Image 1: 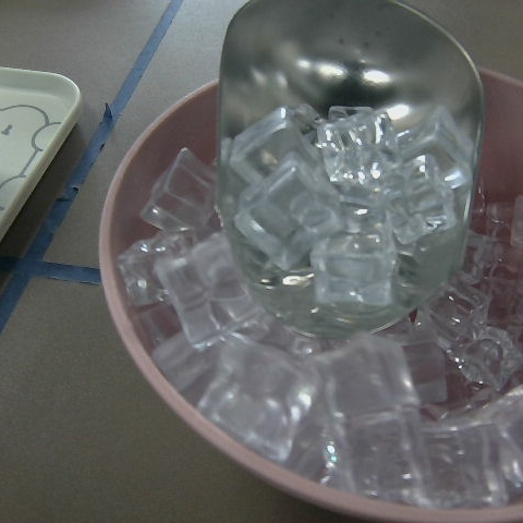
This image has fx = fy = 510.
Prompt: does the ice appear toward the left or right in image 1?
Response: left

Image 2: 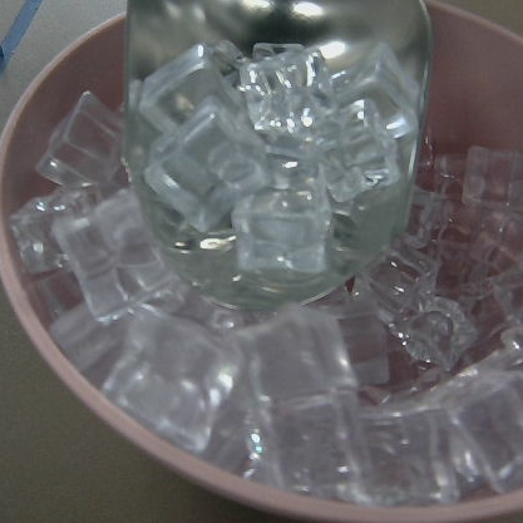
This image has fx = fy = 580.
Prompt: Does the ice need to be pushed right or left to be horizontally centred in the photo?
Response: right

